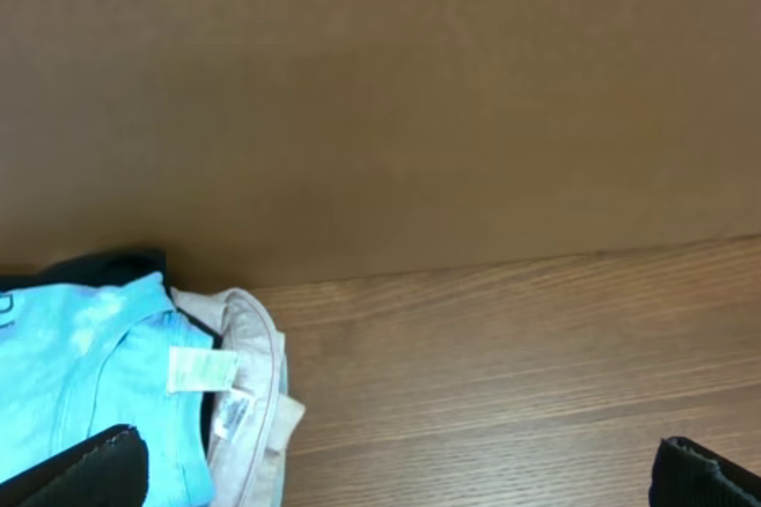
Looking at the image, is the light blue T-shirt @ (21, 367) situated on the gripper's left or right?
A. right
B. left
B

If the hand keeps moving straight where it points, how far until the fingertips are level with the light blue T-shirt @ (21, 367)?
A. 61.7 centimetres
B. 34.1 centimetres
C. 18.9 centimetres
C

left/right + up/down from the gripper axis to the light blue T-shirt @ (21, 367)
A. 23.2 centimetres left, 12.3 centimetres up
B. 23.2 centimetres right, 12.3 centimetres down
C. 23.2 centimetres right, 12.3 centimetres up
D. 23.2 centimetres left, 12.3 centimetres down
D

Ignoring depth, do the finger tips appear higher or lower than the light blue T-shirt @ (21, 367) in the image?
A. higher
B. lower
B

